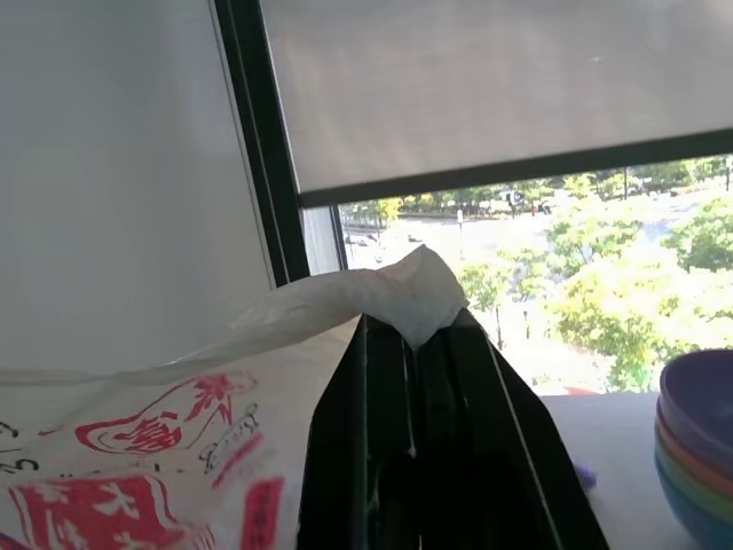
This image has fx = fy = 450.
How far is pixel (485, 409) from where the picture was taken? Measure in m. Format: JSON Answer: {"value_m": 0.065}
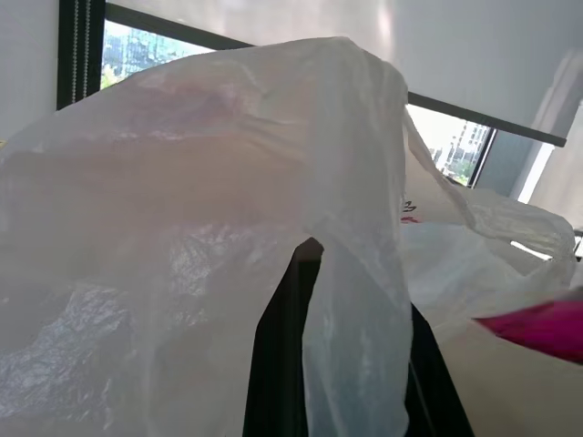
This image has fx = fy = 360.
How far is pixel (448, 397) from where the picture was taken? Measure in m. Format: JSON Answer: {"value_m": 0.060}
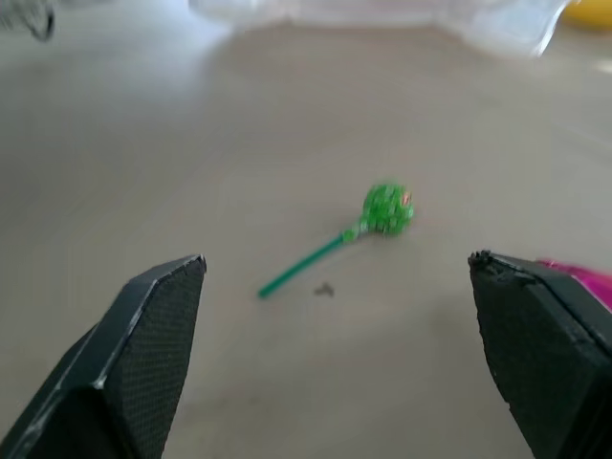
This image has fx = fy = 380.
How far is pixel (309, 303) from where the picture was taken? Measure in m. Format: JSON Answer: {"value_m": 0.143}
